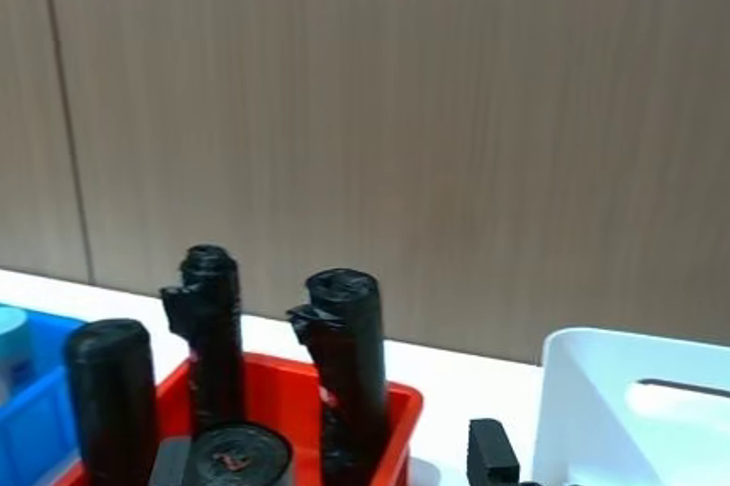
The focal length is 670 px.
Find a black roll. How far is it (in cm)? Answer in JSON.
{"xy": [109, 357], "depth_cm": 33.1}
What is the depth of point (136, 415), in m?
0.34
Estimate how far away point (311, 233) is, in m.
0.65
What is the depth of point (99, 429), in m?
0.34
